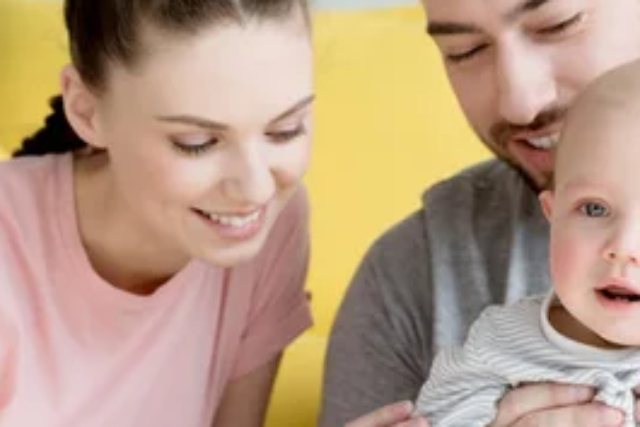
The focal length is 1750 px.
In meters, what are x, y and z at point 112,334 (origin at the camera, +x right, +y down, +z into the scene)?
(-0.20, 0.12, 1.67)

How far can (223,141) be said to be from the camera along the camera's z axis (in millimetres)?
1545

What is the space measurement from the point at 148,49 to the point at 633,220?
45 cm

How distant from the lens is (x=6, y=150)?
2792 mm

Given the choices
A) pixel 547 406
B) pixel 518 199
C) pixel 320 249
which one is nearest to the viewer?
pixel 547 406

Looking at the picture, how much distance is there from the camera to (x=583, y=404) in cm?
140

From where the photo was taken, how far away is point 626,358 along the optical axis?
4.58 feet

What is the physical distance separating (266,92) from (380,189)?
1047mm

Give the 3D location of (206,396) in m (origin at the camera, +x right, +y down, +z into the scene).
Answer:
(-0.11, 0.18, 1.76)

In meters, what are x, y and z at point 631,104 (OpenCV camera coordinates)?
(0.24, -0.09, 1.37)

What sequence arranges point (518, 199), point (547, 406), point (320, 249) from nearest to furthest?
1. point (547, 406)
2. point (518, 199)
3. point (320, 249)

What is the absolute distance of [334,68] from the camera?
2688 millimetres

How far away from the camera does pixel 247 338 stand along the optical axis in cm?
180

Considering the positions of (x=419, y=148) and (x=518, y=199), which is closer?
(x=518, y=199)

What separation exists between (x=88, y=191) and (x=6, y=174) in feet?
0.26

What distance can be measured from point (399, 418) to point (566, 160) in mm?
269

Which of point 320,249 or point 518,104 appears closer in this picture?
point 518,104

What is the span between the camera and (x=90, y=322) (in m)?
1.66

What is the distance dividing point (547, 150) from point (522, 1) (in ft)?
0.46

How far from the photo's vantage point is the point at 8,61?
9.42ft

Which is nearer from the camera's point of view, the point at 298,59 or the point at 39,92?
the point at 298,59

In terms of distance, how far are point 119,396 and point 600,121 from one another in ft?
1.83

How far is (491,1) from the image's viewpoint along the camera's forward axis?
5.38 feet
